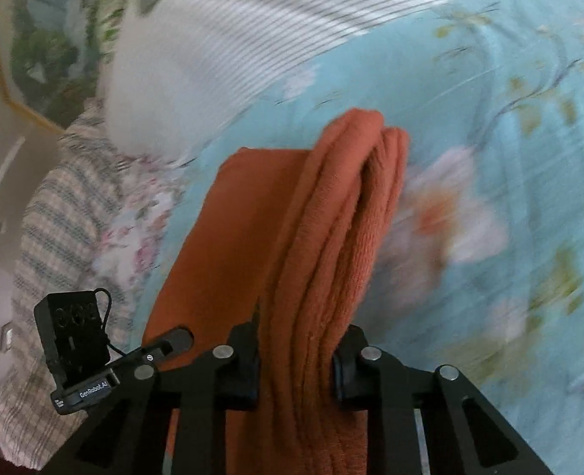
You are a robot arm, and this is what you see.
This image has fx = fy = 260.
[request] Which has the larger distance to the camera, pixel (104, 58) or pixel (376, 305)?
[reply] pixel (104, 58)
[request] Compare pixel (363, 310) with pixel (426, 336): which one is closer to the camera?
[reply] pixel (426, 336)
[request] what's the real distance pixel (448, 325) to pixel (228, 50)
I need it in inches. Leave out the unit.
[reply] 17.3
